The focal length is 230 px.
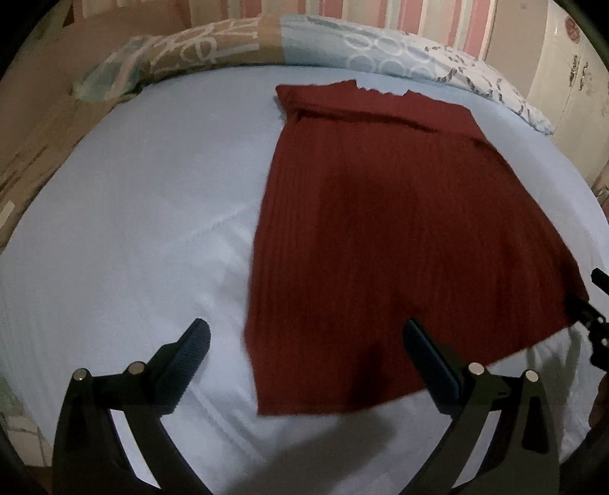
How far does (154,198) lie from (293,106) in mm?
232

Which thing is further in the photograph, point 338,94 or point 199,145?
point 338,94

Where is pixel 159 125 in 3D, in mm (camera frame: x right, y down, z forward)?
(-279, -240, 338)

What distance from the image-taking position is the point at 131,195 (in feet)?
0.741

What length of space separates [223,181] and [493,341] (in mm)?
294

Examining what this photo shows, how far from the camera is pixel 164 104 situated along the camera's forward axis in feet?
1.339

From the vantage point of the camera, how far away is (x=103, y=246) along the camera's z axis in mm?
186

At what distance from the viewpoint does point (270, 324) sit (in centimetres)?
13.8

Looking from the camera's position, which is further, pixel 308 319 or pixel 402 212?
pixel 402 212

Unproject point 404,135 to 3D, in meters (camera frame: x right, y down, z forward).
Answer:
(0.142, -0.163, 0.283)

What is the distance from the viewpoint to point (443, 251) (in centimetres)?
17.4

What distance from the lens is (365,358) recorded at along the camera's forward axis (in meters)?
0.130

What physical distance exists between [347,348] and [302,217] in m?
0.107

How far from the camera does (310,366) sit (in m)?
0.126

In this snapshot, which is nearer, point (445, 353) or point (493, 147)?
point (445, 353)

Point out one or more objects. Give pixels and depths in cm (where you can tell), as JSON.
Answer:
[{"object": "pale blue bed sheet", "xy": [133, 228], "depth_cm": 19.8}, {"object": "brown cover", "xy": [31, 124]}, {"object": "dark red ribbed knit garment", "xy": [385, 228], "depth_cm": 18.6}]

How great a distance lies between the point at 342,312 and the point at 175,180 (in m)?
0.233

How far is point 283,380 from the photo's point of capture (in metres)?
0.121
